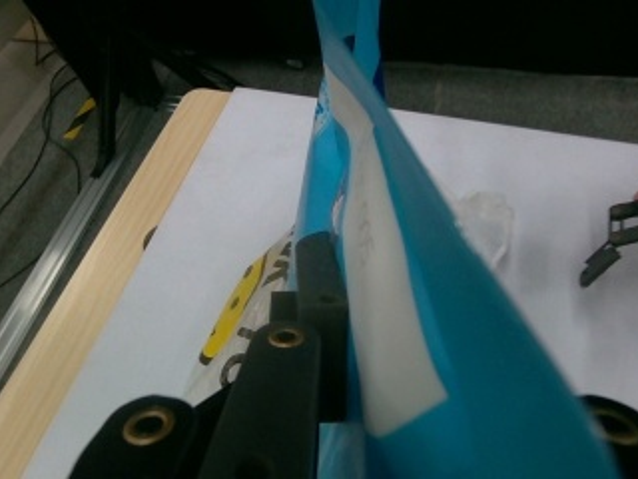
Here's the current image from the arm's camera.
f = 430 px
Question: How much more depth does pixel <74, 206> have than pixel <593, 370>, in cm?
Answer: 93.1 cm behind.

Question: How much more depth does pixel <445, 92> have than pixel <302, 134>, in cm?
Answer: 93.5 cm behind.

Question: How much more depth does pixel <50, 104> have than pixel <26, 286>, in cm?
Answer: 39.1 cm behind.

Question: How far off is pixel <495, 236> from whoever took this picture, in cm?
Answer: About 41.6 cm.

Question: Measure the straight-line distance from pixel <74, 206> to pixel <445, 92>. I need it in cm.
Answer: 126.3 cm

